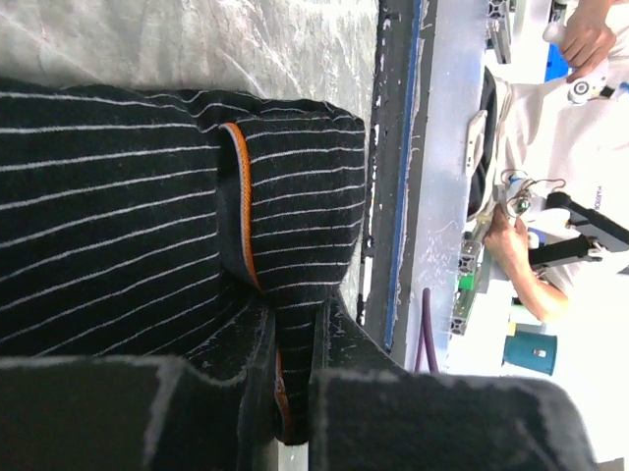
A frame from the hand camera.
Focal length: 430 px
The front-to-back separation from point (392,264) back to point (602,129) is 24 in.
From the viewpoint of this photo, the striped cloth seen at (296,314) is 4 in away.
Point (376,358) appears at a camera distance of 3 in.
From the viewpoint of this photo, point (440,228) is 20 in away.
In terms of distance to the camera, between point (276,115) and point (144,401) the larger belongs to point (276,115).
